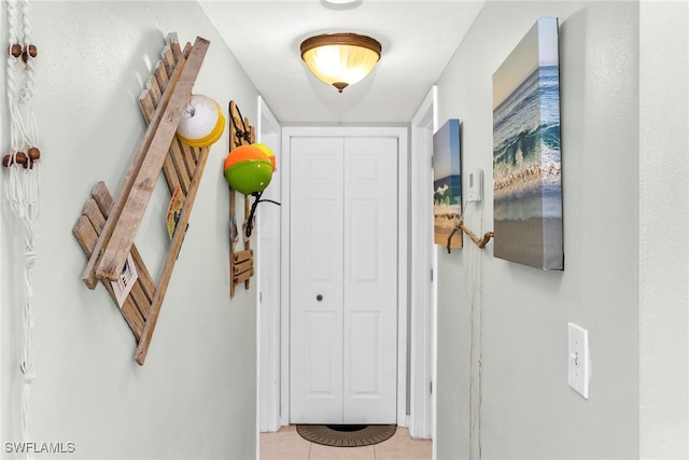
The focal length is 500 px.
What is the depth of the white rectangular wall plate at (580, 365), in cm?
103.1
